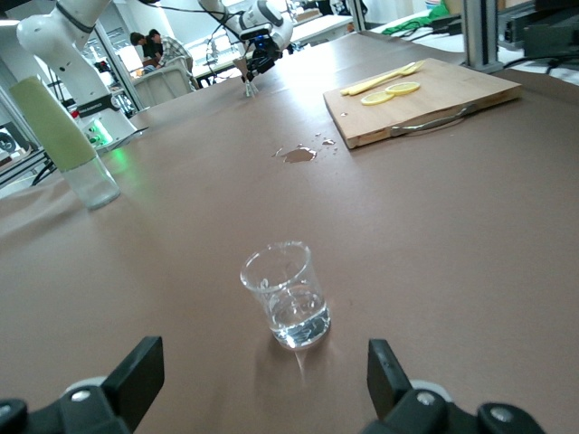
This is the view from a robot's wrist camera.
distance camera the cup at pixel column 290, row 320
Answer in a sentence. In camera coordinates, the cup at pixel column 290, row 320 has a depth of 22.6 centimetres.
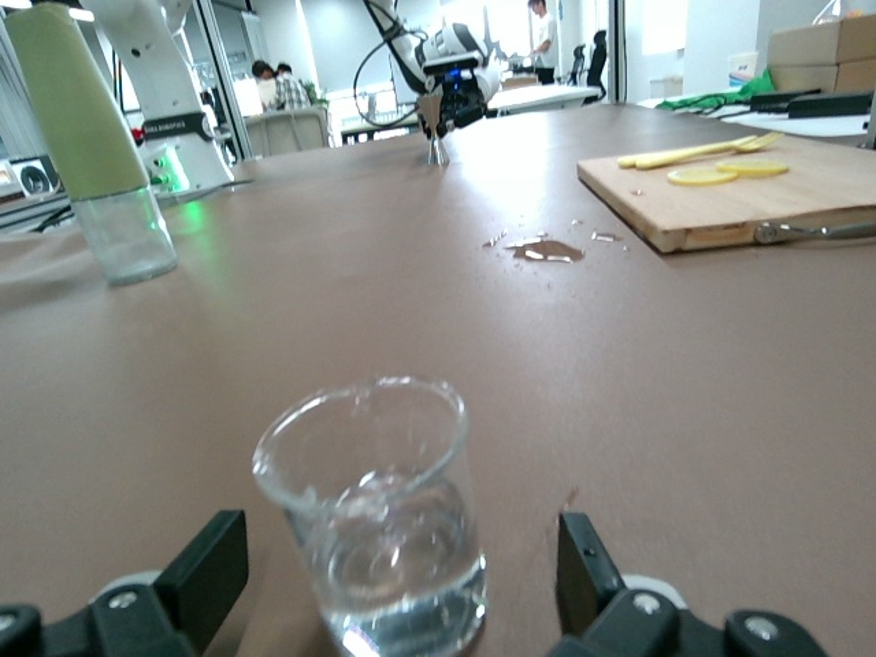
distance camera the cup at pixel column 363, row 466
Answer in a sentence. In camera coordinates, the cup at pixel column 363, row 466 has a depth of 20.3 centimetres.
